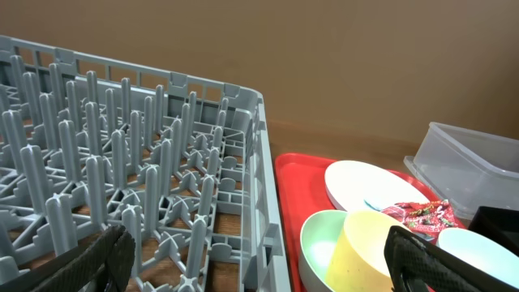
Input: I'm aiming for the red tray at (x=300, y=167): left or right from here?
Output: right
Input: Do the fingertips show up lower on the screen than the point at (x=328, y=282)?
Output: no
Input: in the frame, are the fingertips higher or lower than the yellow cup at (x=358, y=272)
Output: higher
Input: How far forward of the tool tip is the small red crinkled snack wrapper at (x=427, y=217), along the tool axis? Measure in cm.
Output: about 21.7 cm
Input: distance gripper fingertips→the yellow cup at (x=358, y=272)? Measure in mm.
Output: about 165 mm
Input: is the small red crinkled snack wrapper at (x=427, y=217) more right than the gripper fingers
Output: yes
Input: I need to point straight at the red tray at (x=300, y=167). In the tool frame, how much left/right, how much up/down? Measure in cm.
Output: 7.3 cm to the right, 17.1 cm down
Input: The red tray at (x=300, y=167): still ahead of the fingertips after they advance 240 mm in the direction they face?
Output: yes
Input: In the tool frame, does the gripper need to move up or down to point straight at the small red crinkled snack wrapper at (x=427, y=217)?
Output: down
